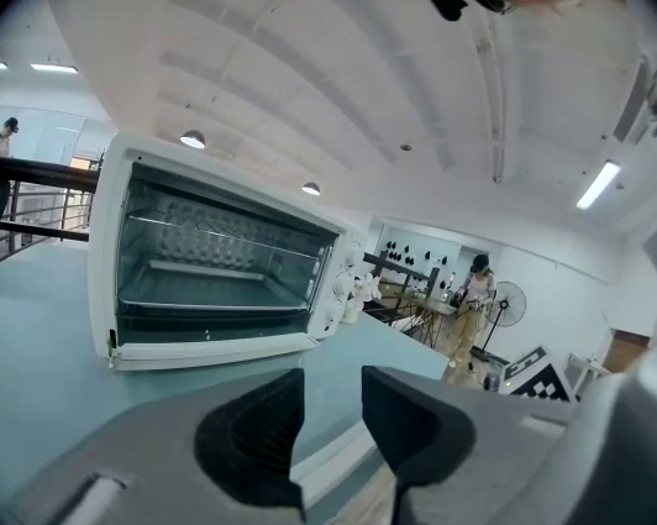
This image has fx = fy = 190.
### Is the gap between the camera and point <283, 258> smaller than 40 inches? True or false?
true

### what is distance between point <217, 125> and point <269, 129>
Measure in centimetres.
I'd say 137.4 centimetres.

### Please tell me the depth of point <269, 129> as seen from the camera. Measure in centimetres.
Its depth is about 397.6 centimetres.

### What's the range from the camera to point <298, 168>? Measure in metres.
Looks like 5.673 metres.

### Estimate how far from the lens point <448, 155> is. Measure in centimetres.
319.3 centimetres or so.

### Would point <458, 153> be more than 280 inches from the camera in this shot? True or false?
false

